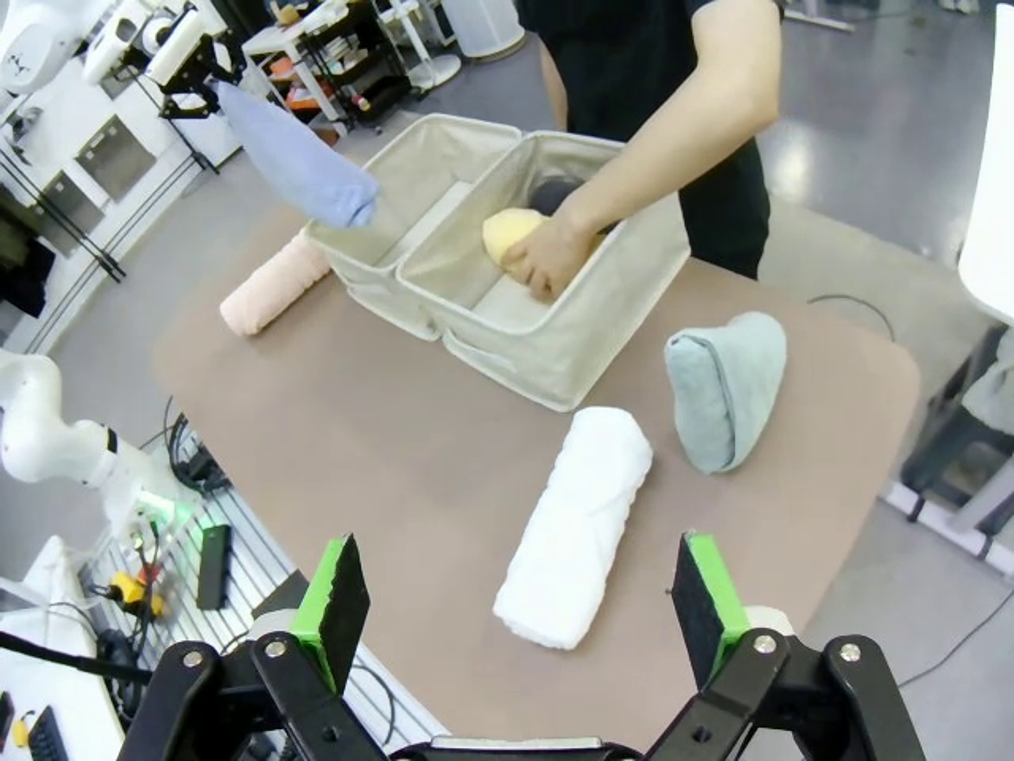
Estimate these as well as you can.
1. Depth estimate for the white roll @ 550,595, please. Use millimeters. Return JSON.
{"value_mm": 463}
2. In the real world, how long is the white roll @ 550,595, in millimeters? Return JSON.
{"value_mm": 219}
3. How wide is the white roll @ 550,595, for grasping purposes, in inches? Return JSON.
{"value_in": 3.1}
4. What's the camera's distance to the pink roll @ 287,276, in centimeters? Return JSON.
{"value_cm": 87.1}
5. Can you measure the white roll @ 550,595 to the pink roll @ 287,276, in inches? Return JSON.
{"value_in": 26.3}
